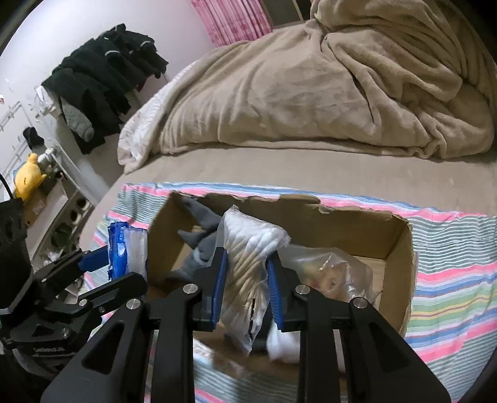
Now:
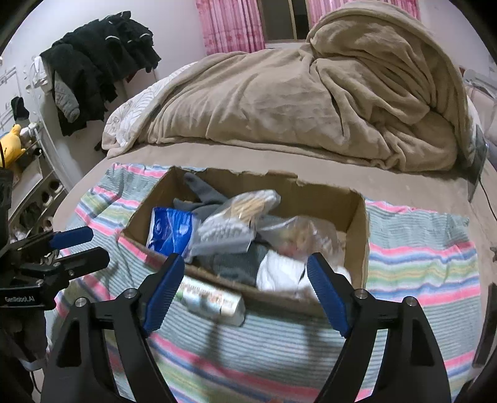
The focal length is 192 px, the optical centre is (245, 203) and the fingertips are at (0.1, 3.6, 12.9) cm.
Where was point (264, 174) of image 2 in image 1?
[275, 199]
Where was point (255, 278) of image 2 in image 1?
[266, 342]
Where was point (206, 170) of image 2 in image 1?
[207, 196]
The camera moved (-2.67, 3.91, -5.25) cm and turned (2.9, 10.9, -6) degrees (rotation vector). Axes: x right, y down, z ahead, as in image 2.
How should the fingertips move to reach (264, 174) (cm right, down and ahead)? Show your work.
Match in image 1: (275, 199)
Lens distortion: small
Corrected for the turn = (275, 199) rotated by (-2.9, -10.9, 6) degrees = (238, 210)
Shift in y = 210 - 174 = 36 px
Pixels from centre = 210 - 203 = 7 px
Depth = (focal length * move down - pixels from centre * move ahead) / shift = (192 * 3.91 - 7 * (-5.25)) / 36 = (750.72 - (-36.75)) / 36 = 787.47 / 36 = 21.9 cm
Right of the camera = (x - centre x) * depth / focal length = (264 - 245) * 21.9 / 192 = 2.2 cm
Down from the camera = (y - centre y) * depth / focal length = (174 - 203) * 21.9 / 192 = -3.3 cm
From the fingertips = (right, down, depth) - fingertips = (2.2, -3.3, 21.9) - (0.1, 3.6, 12.9) = (2.1, -6.9, 9.0) cm
Would the fingertips close on that exact spot? no
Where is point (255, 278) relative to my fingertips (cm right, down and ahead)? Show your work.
Match in image 1: (266, 342)
Lens distortion: too large to triangulate
Depth: about 17.1 cm
Right of the camera: about 1.0 cm
Down from the camera: about 7.2 cm
From the fingertips = (right, down, depth) - fingertips = (1.0, 7.2, 17.1) - (0.1, 3.6, 12.9) = (0.9, 3.6, 4.2) cm
Would the fingertips close on that exact spot? no
